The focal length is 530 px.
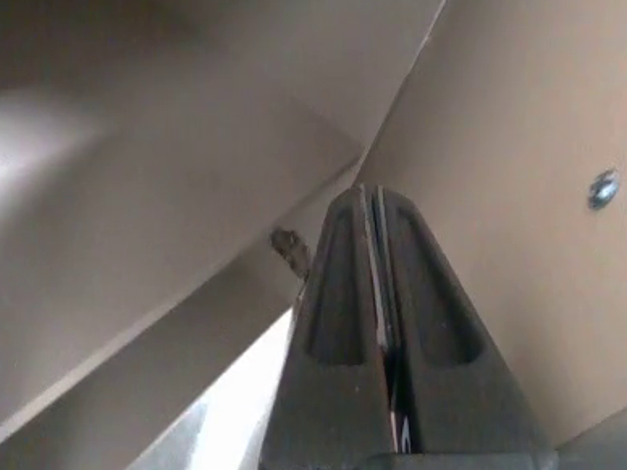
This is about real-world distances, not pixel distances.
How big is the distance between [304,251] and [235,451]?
11.45 inches

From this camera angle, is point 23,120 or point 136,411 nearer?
point 23,120

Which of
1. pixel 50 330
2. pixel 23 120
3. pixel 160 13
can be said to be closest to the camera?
pixel 50 330

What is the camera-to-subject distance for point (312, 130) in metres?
0.49

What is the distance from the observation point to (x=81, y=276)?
1.097 ft

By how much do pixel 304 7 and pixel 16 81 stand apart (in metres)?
0.24

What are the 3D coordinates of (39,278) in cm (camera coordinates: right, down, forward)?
(-16.8, 2.7, 32.5)

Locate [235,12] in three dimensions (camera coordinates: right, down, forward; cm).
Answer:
(-7.5, -21.2, 49.7)

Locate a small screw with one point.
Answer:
[601,189]

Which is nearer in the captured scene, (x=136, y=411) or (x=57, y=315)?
(x=57, y=315)

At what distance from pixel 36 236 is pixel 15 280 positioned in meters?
0.04

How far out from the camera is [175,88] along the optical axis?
47.4 centimetres

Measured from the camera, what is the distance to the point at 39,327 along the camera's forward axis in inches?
12.07

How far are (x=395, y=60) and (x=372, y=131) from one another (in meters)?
0.07

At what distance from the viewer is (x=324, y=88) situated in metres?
0.48

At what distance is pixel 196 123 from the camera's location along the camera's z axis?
0.45m

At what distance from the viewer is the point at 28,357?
0.29m

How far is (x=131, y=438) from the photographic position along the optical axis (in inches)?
20.88
